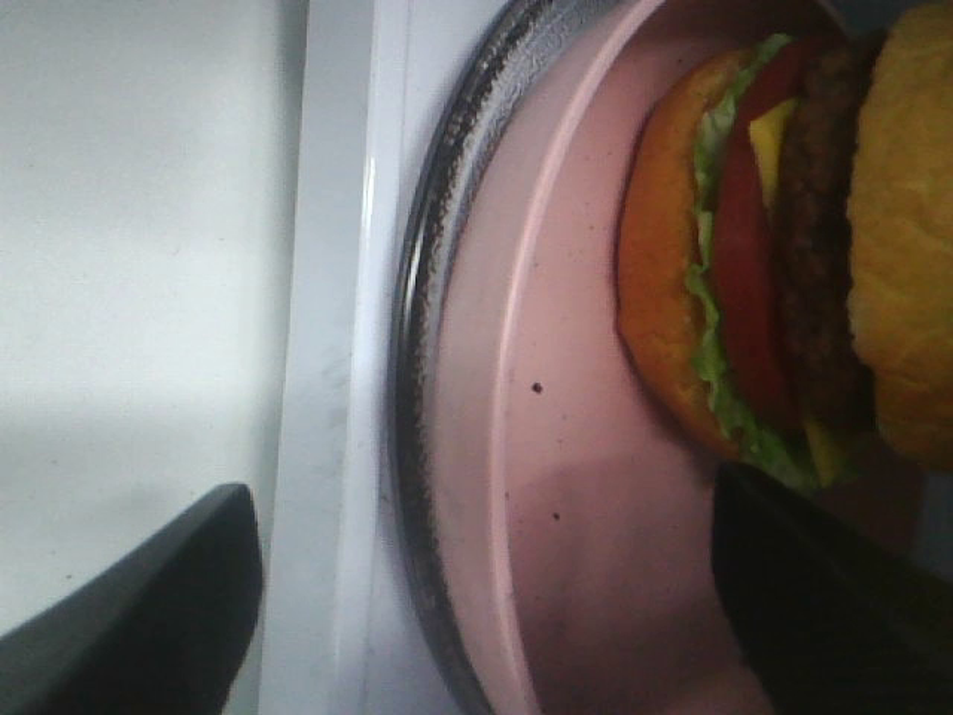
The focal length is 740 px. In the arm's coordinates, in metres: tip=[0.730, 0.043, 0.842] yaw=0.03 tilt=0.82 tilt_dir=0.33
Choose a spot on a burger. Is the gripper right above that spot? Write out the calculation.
Burger: pixel (785, 234)
Spot straight below the gripper: (477, 523)
Gap right in the image ~ 0.071 m
Gap up in the image ~ 0.046 m
Image right, in the arm's axes = (cos(yaw), sin(yaw)) = (cos(0.03), sin(0.03)) = (1.000, 0.030)
Image up, in the arm's axes = (-sin(yaw), cos(yaw)) = (-0.030, 1.000)
Move = gap right * image right + gap up * image up = 0.071 * (1.000, 0.030) + 0.046 * (-0.030, 1.000) = (0.070, 0.048) m
Goal = tip + move = (0.730, 0.043) + (0.070, 0.048) = (0.800, 0.091) m
Length of the move = sqrt(0.070**2 + 0.048**2) = 0.085 m
Lined up (within 0.02 m)? 0.085 >= 0.02, so no
